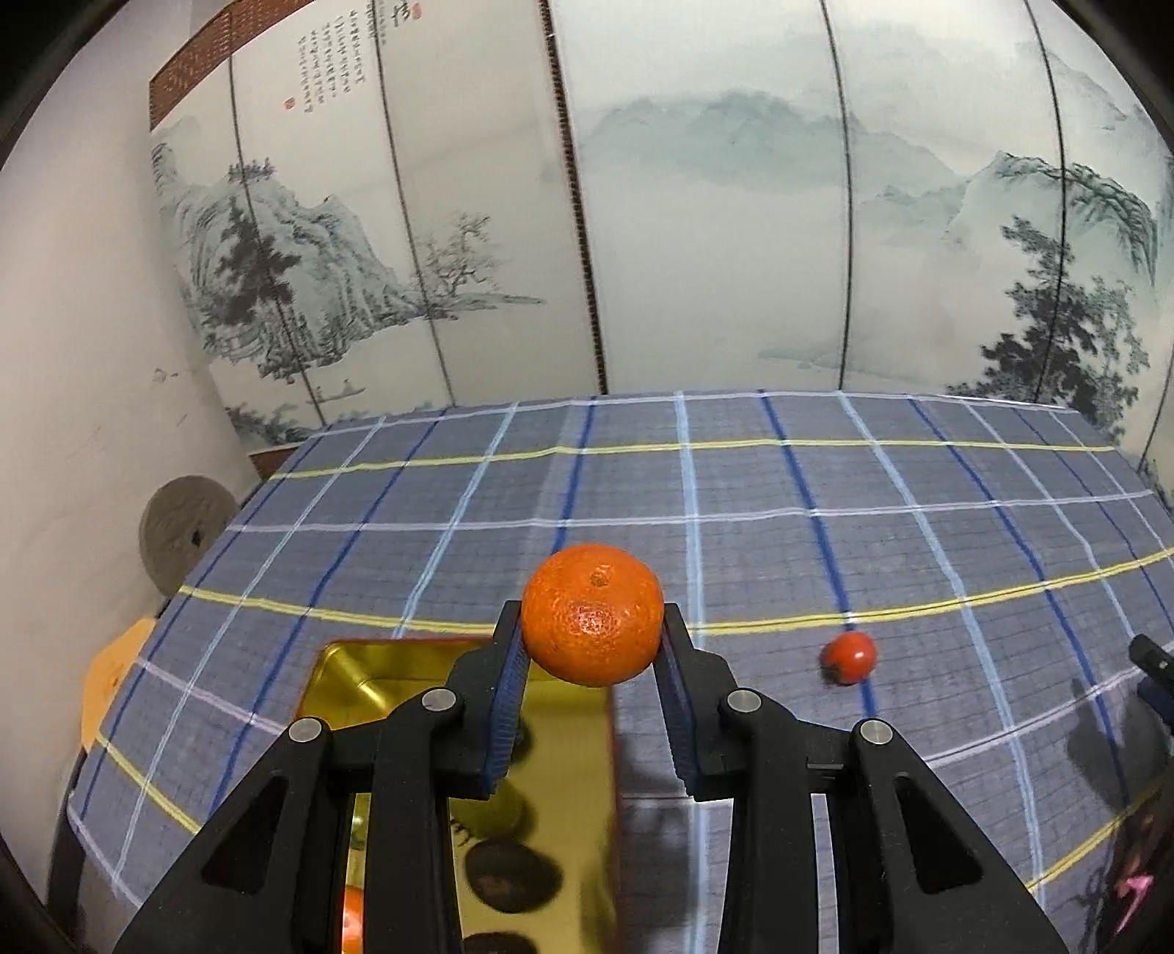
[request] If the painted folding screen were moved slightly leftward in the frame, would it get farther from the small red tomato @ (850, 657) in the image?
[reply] Yes.
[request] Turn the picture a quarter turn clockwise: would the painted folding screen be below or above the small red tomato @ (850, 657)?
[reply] Above.
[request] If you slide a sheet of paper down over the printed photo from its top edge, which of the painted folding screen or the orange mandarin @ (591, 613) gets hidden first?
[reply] The painted folding screen.
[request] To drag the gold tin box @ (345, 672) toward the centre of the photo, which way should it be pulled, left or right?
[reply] Right.
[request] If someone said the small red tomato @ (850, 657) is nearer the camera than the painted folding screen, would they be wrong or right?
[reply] Right.
